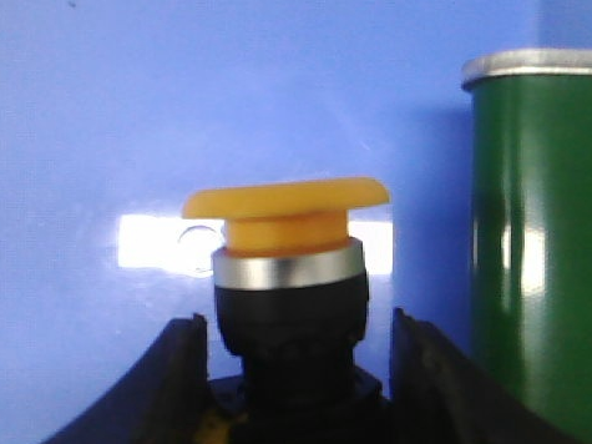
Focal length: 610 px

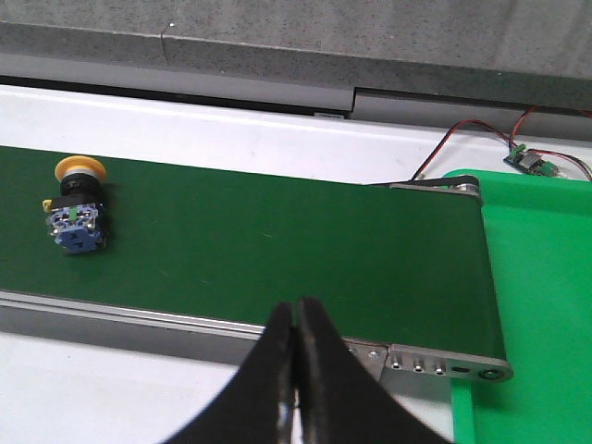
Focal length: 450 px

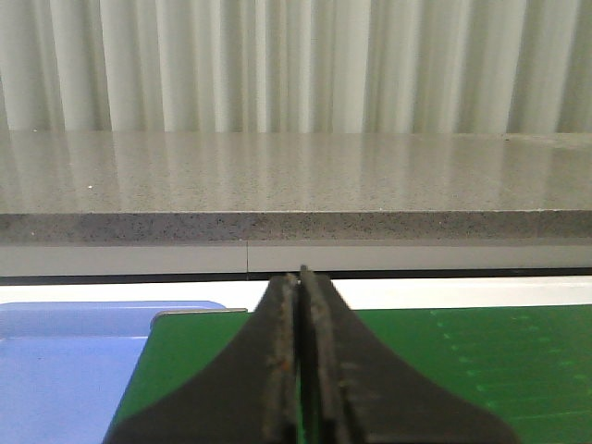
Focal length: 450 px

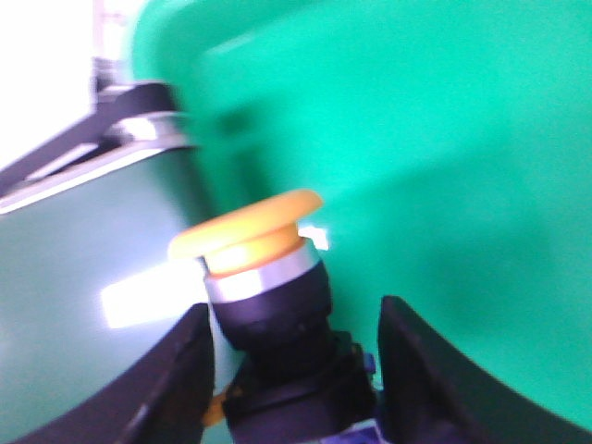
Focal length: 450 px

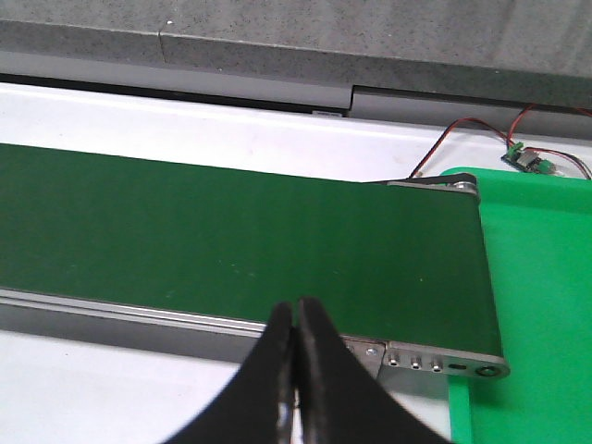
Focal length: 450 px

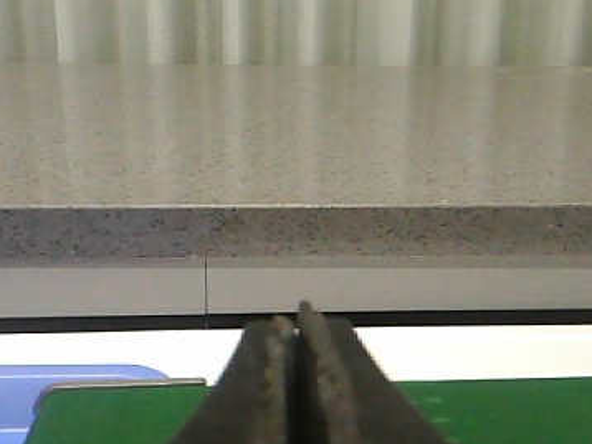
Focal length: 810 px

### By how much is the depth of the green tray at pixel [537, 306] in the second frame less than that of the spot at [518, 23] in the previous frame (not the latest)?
158 millimetres

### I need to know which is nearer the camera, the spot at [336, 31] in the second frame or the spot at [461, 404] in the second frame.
the spot at [461, 404] in the second frame

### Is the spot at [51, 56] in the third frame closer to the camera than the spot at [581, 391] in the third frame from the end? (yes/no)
no

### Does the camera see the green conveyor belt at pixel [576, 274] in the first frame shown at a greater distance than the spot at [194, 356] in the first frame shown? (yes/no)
yes

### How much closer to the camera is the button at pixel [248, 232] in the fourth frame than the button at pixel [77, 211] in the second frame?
238 millimetres

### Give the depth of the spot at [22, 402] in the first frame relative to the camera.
200 millimetres

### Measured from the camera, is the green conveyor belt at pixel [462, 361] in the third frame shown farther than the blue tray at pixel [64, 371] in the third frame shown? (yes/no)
no

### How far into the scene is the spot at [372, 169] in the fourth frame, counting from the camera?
219 millimetres

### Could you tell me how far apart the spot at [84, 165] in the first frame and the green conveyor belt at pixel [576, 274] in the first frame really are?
153 millimetres

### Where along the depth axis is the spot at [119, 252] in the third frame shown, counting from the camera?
573 millimetres

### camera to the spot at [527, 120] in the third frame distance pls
1106 millimetres

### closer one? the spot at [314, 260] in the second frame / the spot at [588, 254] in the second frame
the spot at [314, 260] in the second frame

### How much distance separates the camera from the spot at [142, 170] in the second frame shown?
409 millimetres

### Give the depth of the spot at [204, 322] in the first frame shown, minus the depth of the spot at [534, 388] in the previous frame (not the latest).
-228 millimetres

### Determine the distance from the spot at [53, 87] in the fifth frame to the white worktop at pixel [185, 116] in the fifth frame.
189 millimetres

